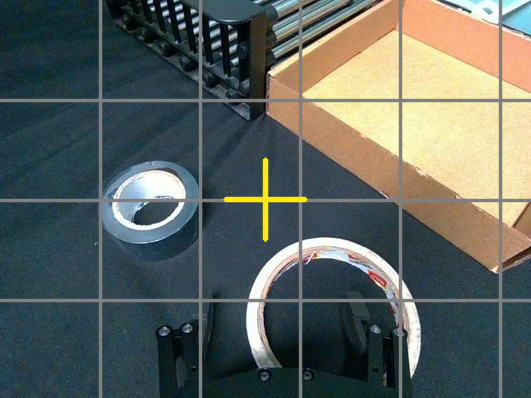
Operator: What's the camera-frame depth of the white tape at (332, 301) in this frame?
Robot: 186 mm
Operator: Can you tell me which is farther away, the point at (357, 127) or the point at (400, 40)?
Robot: The point at (400, 40)
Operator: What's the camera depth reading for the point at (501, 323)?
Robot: 181 mm
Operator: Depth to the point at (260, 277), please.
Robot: 184 mm
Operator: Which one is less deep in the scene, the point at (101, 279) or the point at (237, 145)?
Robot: The point at (101, 279)
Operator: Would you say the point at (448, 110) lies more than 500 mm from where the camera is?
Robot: Nope
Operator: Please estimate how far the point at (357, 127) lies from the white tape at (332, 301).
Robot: 147 mm
